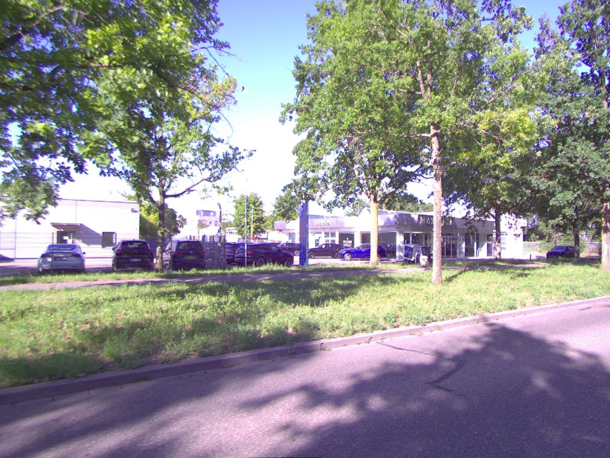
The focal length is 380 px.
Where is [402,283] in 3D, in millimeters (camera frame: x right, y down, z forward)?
(2870, 1530, 11214)

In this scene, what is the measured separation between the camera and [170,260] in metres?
18.7

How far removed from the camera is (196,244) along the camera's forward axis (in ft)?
62.8

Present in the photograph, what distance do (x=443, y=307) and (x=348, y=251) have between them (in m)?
30.7

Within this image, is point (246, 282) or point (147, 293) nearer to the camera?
point (147, 293)

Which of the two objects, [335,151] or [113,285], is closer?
[113,285]

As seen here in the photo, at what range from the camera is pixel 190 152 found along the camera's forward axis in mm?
15621

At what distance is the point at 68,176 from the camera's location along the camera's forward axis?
4.91m

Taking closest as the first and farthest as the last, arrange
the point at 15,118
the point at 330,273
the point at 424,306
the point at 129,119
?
the point at 129,119
the point at 15,118
the point at 424,306
the point at 330,273

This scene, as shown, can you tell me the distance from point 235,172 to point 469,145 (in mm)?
10721

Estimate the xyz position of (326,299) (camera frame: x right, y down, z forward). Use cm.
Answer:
(49, 154, 856)

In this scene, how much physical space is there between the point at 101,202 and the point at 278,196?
40738 millimetres

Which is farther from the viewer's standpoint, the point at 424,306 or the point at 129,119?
the point at 424,306

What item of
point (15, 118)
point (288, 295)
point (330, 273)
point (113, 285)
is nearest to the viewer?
point (15, 118)

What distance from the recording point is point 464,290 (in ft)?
34.0

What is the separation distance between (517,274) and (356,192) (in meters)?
10.0

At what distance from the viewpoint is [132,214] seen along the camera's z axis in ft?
101

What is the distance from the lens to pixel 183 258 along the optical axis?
1903cm

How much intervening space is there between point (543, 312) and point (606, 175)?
35.5ft

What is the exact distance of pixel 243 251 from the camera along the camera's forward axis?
2138 centimetres

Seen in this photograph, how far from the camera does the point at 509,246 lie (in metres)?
54.7

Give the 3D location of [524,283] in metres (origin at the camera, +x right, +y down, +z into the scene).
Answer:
(6.66, 1.57, 11.65)

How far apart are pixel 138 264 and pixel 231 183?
624cm
